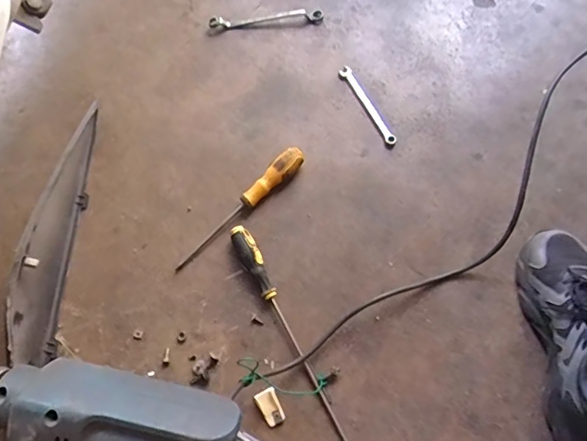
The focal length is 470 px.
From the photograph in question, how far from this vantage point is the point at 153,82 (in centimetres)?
78.6

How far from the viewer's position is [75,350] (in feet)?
2.045

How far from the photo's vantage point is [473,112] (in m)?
0.767

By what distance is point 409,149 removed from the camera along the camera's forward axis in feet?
2.437

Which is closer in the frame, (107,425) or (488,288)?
(107,425)

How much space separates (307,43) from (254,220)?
1.100 ft

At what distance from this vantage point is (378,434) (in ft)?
1.957

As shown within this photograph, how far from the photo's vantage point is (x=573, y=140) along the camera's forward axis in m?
0.745

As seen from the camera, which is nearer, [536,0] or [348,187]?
[348,187]

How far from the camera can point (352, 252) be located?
675 mm

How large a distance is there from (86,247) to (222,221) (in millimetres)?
203

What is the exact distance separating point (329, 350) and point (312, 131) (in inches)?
13.33

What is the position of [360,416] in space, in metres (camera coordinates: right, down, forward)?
(0.087, 0.252, 0.602)

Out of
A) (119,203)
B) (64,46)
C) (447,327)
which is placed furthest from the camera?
(64,46)

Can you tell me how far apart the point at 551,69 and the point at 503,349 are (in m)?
0.456

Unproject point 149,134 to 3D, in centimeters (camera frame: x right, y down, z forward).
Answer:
(-23.1, -13.7, 74.4)

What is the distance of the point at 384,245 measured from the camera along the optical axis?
685mm

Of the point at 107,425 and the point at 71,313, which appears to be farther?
the point at 71,313

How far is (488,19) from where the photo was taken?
84.8 centimetres

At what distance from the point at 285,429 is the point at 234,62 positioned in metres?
0.584

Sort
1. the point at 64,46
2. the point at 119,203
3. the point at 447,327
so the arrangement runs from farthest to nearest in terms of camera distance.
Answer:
the point at 64,46 > the point at 119,203 > the point at 447,327

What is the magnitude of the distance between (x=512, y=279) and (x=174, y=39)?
0.670 meters

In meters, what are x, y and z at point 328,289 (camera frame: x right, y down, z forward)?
(0.049, 0.097, 0.658)
